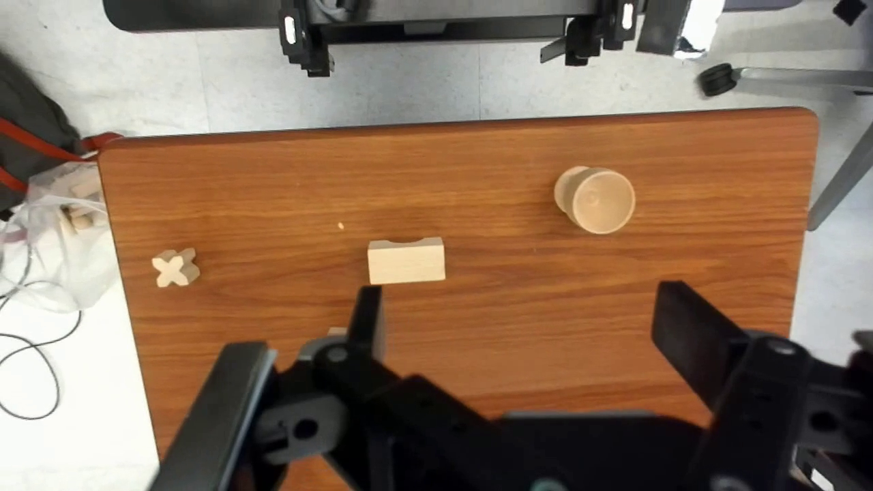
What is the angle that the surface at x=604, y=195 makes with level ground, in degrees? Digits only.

1

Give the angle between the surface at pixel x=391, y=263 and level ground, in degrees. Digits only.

2

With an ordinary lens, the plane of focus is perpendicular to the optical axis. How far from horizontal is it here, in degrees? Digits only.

15

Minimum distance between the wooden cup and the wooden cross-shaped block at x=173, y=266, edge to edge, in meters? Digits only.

0.288

